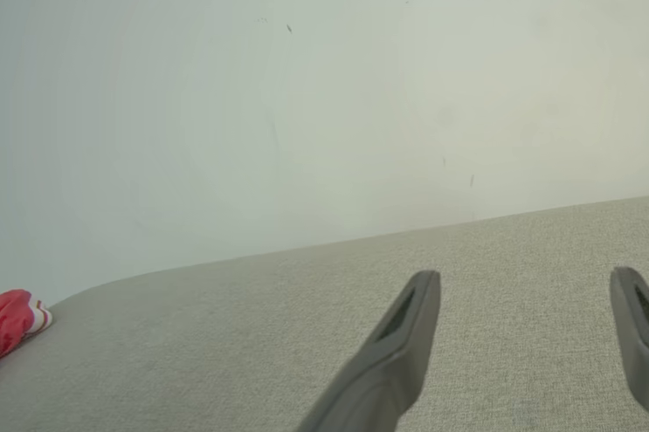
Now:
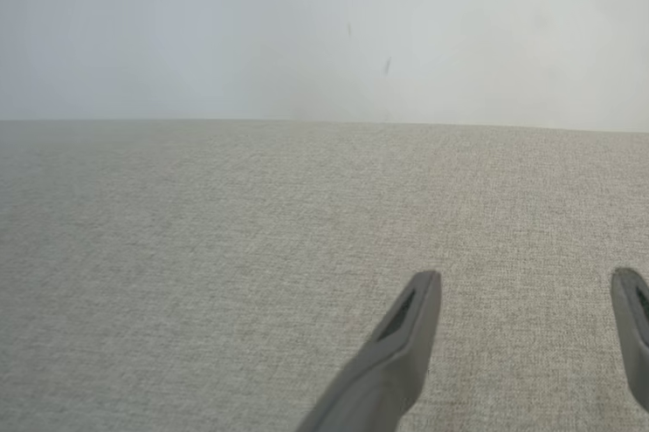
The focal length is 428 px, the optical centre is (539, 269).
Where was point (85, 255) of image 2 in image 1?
[351, 317]
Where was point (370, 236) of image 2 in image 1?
[511, 282]
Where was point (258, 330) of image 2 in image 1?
[469, 335]
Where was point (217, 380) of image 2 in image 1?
[457, 360]
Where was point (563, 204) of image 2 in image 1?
[624, 246]
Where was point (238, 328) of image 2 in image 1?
[458, 336]
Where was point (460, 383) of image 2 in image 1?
[587, 343]
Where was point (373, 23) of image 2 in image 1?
[462, 154]
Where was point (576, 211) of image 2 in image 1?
[633, 248]
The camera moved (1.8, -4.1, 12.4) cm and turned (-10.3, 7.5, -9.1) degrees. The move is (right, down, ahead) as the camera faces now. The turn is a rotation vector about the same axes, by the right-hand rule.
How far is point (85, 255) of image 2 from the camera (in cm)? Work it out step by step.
In image 1: (351, 317)
Lens distortion: too large to triangulate
Depth by eye ~ 18.6 cm
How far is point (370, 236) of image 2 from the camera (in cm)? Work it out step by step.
In image 1: (511, 282)
Lens distortion: small
Corrected for the turn = (511, 282) rotated by (10.3, -7.5, 9.1) degrees = (458, 195)
Shift in x = 458 - 370 = 88 px
Pixels from centre = 458 - 539 = -81 px
Depth = (focal length * move right - pixels from centre * move ahead) / shift = (428 * 1.8 - (-81) * 12.4) / 88 = (770.4 - (-1004.4)) / 88 = 1774.8 / 88 = 20.2 cm
